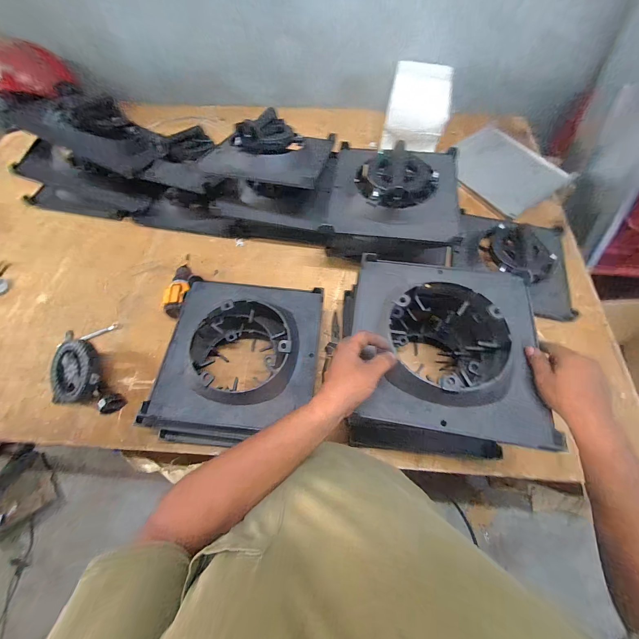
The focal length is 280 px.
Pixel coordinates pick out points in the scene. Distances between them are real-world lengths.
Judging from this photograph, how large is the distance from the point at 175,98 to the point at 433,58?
0.951 meters

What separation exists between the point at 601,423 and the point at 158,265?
3.027ft

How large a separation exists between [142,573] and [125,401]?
43.7cm

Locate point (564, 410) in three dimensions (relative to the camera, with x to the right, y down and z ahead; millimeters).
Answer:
(328, 122, 373)

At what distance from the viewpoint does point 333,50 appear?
3.149 feet

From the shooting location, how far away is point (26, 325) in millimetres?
665

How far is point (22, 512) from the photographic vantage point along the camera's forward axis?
3.584 feet

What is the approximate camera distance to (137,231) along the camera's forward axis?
79.9cm

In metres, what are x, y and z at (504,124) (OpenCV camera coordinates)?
(0.669, -0.706, 1.008)

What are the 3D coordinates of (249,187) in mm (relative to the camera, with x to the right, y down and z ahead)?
(-179, -334, 709)

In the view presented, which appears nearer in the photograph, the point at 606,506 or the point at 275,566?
the point at 275,566

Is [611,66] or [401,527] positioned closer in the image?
[401,527]

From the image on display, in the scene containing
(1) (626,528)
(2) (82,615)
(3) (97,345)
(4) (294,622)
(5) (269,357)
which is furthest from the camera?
(3) (97,345)

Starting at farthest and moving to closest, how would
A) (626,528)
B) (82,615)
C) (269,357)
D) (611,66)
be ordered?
(611,66) > (269,357) > (626,528) > (82,615)

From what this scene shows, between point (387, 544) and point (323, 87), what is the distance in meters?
1.356

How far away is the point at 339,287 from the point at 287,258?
0.167m

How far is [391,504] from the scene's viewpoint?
0.274 metres

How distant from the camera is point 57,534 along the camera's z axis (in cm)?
116.2

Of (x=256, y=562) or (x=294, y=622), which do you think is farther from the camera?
(x=256, y=562)

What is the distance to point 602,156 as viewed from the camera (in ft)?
2.685

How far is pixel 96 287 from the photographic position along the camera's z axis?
71.9 centimetres

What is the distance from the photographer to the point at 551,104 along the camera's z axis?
3.082 ft

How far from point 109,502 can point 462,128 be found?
2.192 metres
